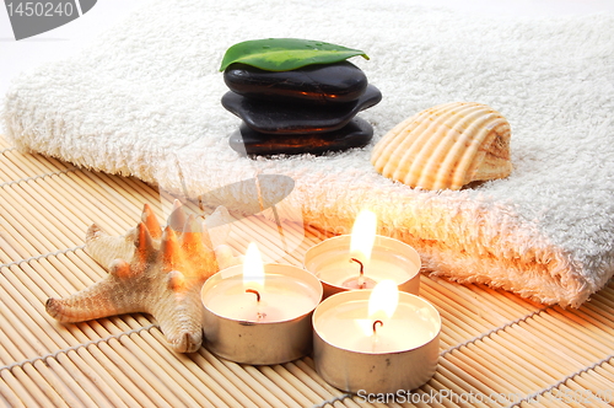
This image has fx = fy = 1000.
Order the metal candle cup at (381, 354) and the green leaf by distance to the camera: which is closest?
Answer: The metal candle cup
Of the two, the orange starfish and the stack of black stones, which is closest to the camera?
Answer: The orange starfish
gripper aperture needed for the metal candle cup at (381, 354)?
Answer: 37 mm
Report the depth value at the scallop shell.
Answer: 368 mm
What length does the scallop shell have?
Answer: 52 mm
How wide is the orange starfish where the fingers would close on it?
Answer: 62 mm
